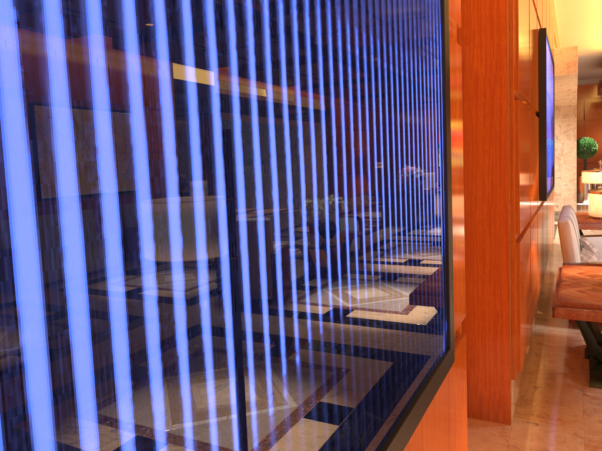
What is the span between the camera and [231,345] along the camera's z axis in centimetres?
38

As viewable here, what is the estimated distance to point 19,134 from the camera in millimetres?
234

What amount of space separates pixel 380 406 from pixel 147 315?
1.50 feet

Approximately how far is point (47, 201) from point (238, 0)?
22 cm

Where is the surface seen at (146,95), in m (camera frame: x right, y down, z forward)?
(-0.09, -0.06, 0.30)

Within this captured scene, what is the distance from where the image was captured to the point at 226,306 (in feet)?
1.22

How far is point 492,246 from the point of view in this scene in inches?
115

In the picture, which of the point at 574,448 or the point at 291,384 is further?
the point at 574,448

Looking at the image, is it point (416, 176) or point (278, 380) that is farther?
point (416, 176)

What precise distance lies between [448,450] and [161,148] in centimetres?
124

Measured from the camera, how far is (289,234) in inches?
18.0

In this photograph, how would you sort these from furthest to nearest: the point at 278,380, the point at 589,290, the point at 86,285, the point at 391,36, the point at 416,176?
the point at 589,290
the point at 416,176
the point at 391,36
the point at 278,380
the point at 86,285

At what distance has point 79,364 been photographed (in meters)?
0.26

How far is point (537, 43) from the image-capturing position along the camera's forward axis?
14.1 feet

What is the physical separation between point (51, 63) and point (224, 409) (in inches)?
10.0

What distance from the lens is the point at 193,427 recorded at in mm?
341

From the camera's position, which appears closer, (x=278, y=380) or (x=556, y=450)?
(x=278, y=380)

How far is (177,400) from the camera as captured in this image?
0.33 metres

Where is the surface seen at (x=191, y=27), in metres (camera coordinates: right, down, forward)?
(-0.07, -0.12, 0.34)

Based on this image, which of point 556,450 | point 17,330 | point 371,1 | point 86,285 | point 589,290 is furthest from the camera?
point 589,290

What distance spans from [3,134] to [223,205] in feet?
0.54

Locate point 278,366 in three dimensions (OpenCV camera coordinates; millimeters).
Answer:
(-19, 137, 440)
